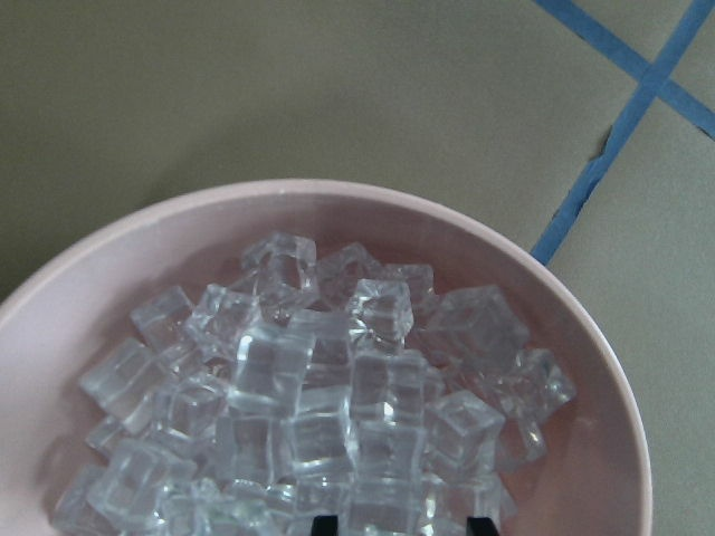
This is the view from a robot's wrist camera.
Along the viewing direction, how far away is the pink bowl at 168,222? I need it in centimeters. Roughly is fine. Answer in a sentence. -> The estimated depth of the pink bowl at 168,222 from the camera is 13 cm.
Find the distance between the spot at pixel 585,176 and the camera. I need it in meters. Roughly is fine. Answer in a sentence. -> The estimated depth of the spot at pixel 585,176 from the camera is 0.24 m.
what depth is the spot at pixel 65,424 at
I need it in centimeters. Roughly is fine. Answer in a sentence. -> The range from the camera to the spot at pixel 65,424 is 18 cm.
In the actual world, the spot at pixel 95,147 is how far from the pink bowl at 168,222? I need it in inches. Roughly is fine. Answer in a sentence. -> The 3D distance between the spot at pixel 95,147 and the pink bowl at 168,222 comes to 4 in.
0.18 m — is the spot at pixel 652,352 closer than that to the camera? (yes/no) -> no
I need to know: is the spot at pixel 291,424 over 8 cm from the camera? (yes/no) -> yes
